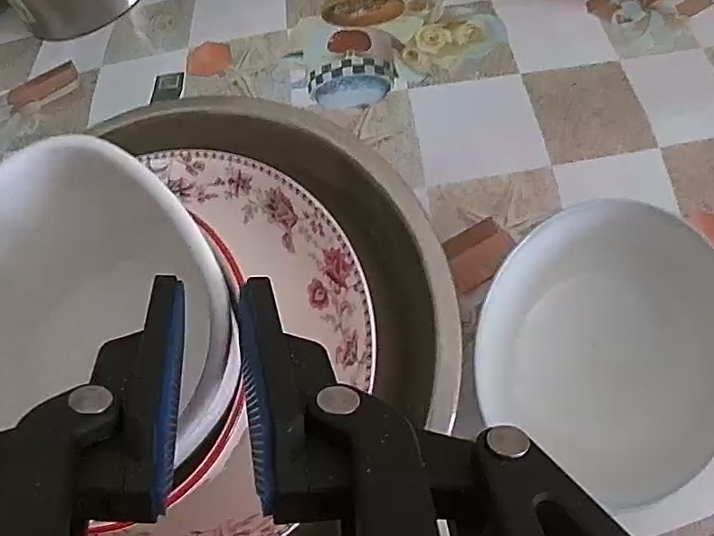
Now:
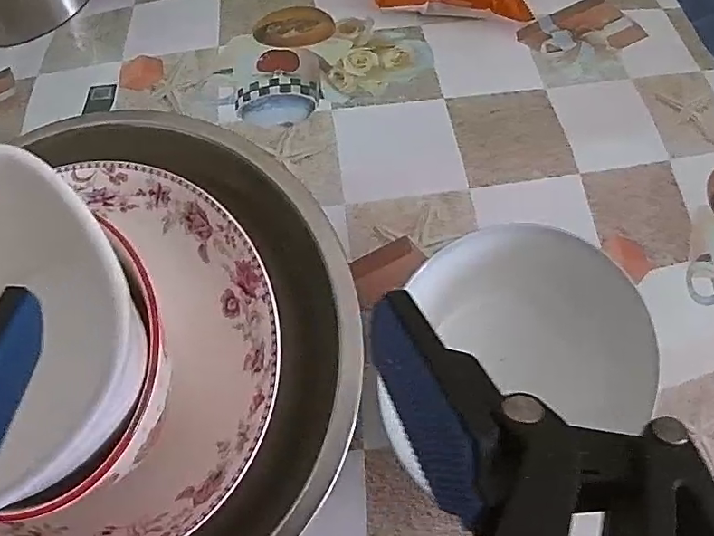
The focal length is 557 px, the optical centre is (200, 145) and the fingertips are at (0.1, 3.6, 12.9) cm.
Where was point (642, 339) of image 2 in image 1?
out of view
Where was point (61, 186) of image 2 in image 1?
[144, 174]
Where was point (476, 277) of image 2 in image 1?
[569, 257]
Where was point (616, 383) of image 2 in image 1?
[709, 363]
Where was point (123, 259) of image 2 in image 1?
[213, 248]
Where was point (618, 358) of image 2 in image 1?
[711, 338]
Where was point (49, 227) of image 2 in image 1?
[132, 218]
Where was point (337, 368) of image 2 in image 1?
[434, 358]
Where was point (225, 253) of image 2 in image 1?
[312, 242]
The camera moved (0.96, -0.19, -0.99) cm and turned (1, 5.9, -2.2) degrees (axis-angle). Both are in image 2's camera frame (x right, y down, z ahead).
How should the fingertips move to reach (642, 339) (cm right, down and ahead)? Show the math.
Same point in image 1: out of view, so can't triangulate
Depth ≈ 15.3 cm
Right of the camera ≈ 16.9 cm
Down from the camera ≈ 7.4 cm
Offset = (right, down, depth) - fingertips = (16.9, 7.4, 15.3) - (0.1, 3.6, 12.9) = (16.8, 3.8, 2.4) cm
Between the fingers? no
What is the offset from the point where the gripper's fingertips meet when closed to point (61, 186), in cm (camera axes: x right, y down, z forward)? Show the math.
Same point in image 1: (144, 174)
Lens distortion: too large to triangulate
Depth ≈ 15.5 cm
Right of the camera = (x - centre x) × depth / focal length = (61 - 200) × 15.5 / 557 = -3.9 cm
Down from the camera = (y - centre y) × depth / focal length = (186 - 145) × 15.5 / 557 = 1.1 cm
Offset = (right, down, depth) - fingertips = (-3.9, 1.1, 15.5) - (0.1, 3.6, 12.9) = (-4.0, -2.5, 2.6) cm
Between the fingers? no
